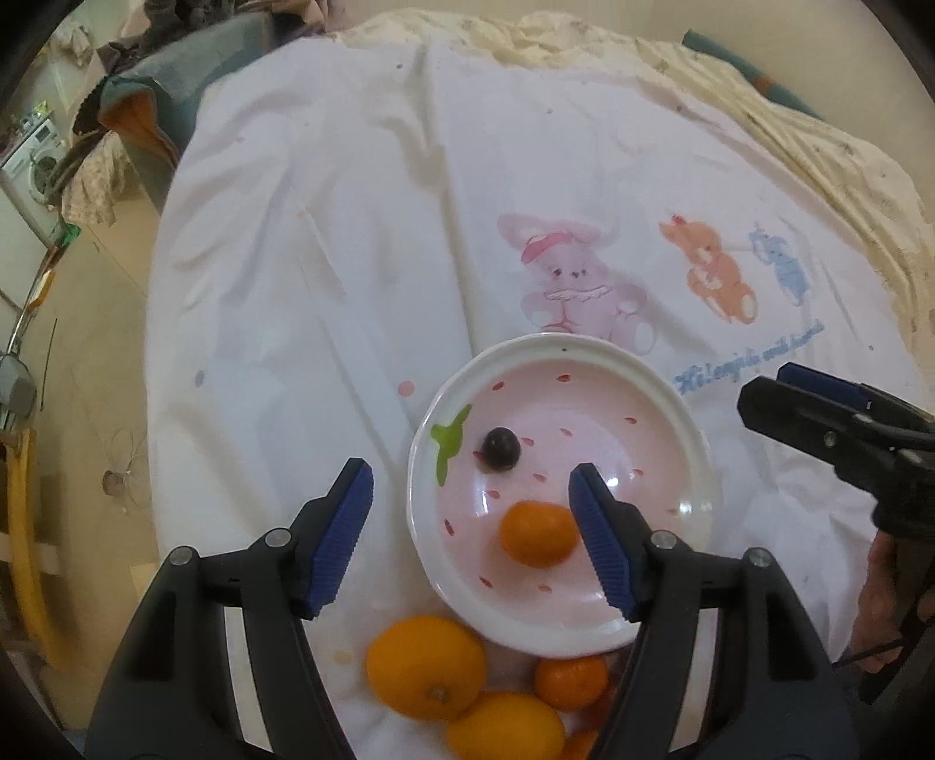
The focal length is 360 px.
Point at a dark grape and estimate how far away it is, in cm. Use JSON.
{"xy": [501, 449], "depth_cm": 20.7}
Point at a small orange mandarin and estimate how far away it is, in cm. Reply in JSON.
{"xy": [538, 534], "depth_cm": 16.8}
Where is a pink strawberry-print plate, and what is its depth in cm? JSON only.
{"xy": [672, 445], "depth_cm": 22.0}
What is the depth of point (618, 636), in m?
0.148
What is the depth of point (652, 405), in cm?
23.0
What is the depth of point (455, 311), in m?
0.247
